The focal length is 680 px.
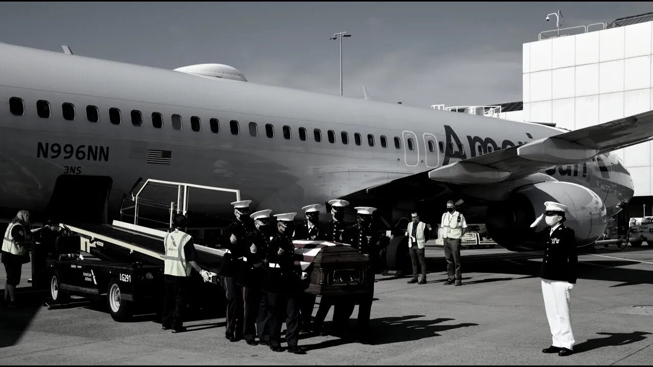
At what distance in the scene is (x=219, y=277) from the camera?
9742 mm

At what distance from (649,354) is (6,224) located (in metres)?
12.0

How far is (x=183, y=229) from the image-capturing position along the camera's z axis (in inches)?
377

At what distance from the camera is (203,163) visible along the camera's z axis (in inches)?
542

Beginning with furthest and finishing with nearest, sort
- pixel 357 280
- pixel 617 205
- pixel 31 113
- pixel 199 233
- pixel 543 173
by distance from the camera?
pixel 617 205 > pixel 543 173 > pixel 199 233 > pixel 31 113 > pixel 357 280

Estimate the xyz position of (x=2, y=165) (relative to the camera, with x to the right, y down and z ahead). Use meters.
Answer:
(-5.39, -0.29, 11.40)

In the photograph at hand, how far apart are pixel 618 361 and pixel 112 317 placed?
22.6ft

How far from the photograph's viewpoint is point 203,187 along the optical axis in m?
13.6

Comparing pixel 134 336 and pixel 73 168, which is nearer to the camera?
pixel 134 336

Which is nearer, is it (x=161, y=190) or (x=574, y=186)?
(x=161, y=190)

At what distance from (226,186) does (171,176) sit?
1.37 metres

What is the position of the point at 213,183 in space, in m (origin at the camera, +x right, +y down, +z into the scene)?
(-2.32, 0.01, 14.04)

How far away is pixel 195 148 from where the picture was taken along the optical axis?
1363 centimetres

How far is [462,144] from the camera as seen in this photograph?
1970 centimetres

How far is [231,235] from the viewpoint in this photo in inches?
343

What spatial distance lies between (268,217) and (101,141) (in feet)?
16.8

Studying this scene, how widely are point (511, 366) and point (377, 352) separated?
1543 mm

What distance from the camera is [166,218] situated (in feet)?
45.4

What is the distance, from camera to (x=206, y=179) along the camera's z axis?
13875 millimetres

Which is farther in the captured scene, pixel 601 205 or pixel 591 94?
pixel 591 94

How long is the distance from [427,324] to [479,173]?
615cm

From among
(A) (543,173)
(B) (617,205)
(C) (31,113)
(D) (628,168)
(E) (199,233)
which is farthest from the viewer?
(D) (628,168)

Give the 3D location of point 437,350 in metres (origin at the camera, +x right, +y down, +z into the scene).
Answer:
(1.26, 1.91, 7.79)
